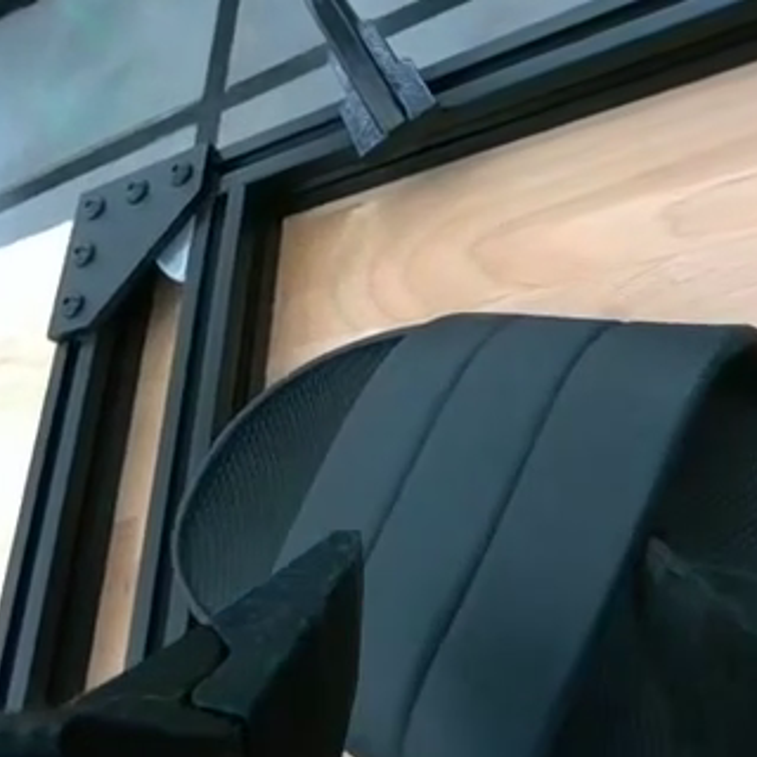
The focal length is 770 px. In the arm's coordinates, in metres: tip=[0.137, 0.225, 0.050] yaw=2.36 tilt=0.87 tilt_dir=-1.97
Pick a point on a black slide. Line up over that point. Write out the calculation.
Black slide: pixel (557, 460)
Spot straight below the gripper: (493, 577)
Gap right in the image: about 0.011 m
Gap up in the image: about 0.016 m
Image right, in the arm's axes = (cos(yaw), sin(yaw)) = (cos(2.36), sin(2.36)) = (-0.710, 0.704)
Image up, in the arm's axes = (-sin(yaw), cos(yaw)) = (-0.704, -0.710)
Move = gap right * image right + gap up * image up = 0.011 * (-0.710, 0.704) + 0.016 * (-0.704, -0.710) = (-0.019, -0.004) m
Target = tip + move = (0.137, 0.225) + (-0.019, -0.004) = (0.118, 0.221) m
Distance to move = sqrt((-0.019)^2 + (-0.004)^2) = 0.019 m
Lined up before moving (within 0.02 m)? 0.019 < 0.02, so yes
